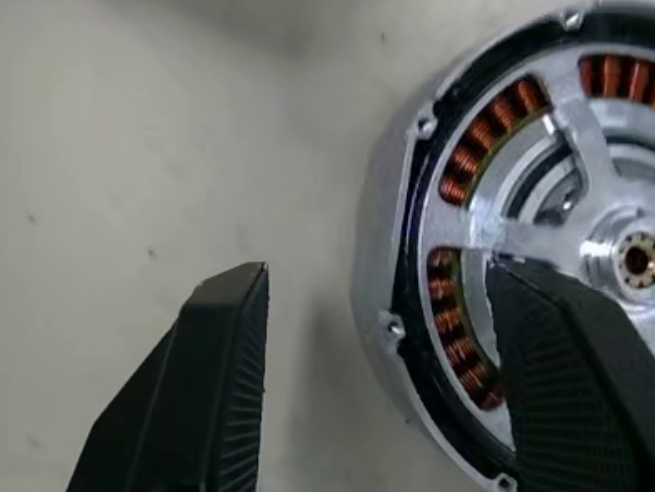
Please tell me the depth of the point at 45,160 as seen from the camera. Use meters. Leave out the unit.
0.121

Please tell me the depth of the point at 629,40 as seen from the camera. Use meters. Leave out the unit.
0.125

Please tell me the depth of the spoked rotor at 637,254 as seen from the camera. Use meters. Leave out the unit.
0.125

